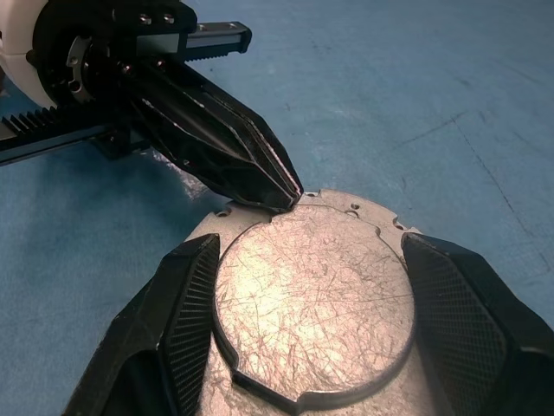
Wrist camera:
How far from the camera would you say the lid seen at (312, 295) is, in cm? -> 9.4 centimetres
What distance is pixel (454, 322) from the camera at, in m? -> 0.075 metres
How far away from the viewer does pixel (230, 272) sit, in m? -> 0.097 metres
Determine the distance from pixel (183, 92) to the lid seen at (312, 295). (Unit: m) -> 0.076 metres
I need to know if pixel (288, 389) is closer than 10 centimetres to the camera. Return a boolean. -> True
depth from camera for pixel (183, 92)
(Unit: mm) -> 113 millimetres
